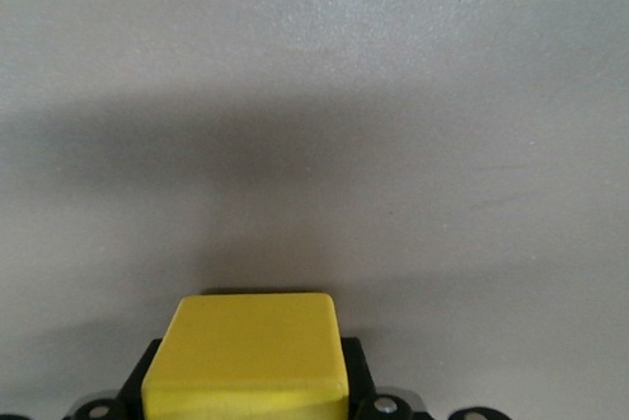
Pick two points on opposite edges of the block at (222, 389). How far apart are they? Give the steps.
True size ≈ 4.9 cm
Edges: (141, 389), (348, 389)
Size in the image = 348 − 141 = 207 px
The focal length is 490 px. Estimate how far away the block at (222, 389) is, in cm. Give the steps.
Distance from the camera = focal length × true size ÷ size in the image = 490 × 4.9 ÷ 207 = 11.6 cm
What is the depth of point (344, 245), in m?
0.157
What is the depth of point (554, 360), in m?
0.165
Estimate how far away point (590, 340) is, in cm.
16.2
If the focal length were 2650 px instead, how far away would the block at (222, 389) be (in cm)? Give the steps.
Distance from the camera = focal length × true size ÷ size in the image = 2650 × 4.9 ÷ 207 = 62.7 cm
